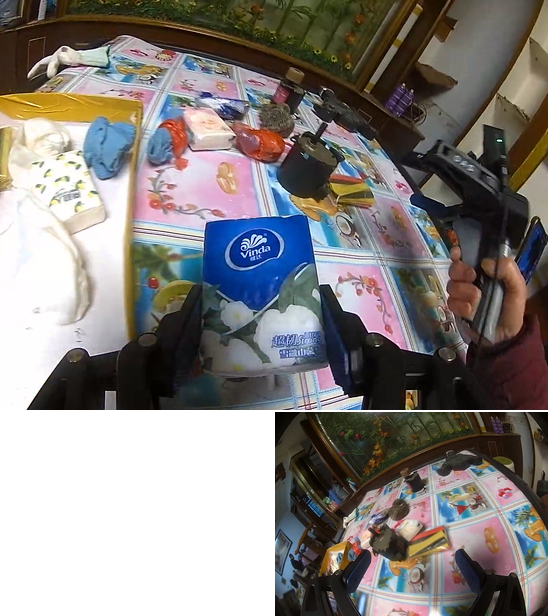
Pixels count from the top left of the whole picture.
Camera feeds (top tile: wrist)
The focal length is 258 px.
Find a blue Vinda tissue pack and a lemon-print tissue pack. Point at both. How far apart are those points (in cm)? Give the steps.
Blue Vinda tissue pack: pixel (261, 284), depth ≈ 10.2 cm
Lemon-print tissue pack: pixel (70, 188), depth ≈ 15.4 cm
Offset across the image ≈ 15.3 cm
Depth offset = 15.4 - 10.2 = 5.2 cm
Total distance = √(offset across the image² + depth offset²) = √(15.3² + 5.2²) = 16.2 cm
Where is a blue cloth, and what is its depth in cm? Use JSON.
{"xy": [109, 147], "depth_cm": 18.5}
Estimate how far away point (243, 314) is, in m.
0.096
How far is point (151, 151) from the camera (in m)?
0.229
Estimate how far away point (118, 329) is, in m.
0.137
